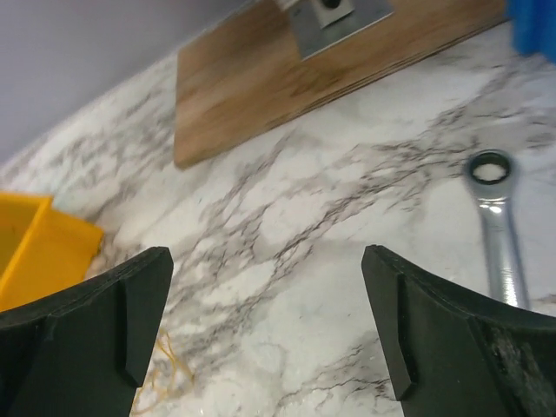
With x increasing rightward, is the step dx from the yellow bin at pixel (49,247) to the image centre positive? yes
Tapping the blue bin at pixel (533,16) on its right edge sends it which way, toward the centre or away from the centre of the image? toward the centre
